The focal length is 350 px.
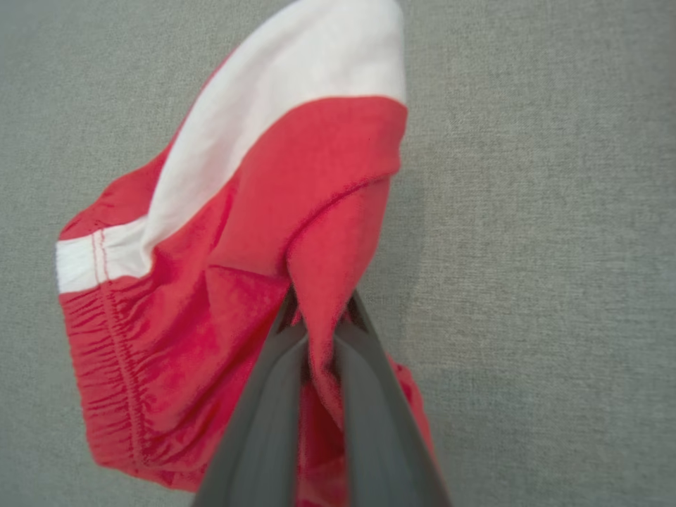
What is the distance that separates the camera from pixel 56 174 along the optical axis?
9.03 inches

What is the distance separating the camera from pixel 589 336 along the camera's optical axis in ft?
0.486

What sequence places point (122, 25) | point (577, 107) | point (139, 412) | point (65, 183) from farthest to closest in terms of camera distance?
point (122, 25) → point (65, 183) → point (577, 107) → point (139, 412)

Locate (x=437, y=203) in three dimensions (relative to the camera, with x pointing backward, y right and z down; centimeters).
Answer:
(-17.0, 4.7, -2.4)

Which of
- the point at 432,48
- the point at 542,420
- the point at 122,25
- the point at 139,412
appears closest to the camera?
the point at 139,412

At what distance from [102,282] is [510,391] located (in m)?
0.164

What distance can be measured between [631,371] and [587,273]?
41 mm

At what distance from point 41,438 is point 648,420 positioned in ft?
1.046

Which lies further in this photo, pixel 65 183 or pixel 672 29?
pixel 65 183

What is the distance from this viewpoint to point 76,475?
0.628 feet

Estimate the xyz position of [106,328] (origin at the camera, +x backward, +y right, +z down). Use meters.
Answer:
(-0.109, -0.077, 0.025)

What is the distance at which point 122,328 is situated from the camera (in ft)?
0.359

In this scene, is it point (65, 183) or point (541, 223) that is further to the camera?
point (65, 183)

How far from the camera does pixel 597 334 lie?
14.8cm

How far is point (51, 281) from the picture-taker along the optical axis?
8.30 inches

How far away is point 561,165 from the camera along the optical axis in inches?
6.45

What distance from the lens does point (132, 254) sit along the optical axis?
0.369ft

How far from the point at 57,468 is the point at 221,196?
22.2 centimetres

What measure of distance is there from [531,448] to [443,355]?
49 mm

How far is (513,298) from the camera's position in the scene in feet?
0.512

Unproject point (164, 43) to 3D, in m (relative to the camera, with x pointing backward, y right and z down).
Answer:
(-0.239, -0.126, -0.154)

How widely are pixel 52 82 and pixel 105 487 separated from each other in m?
0.304
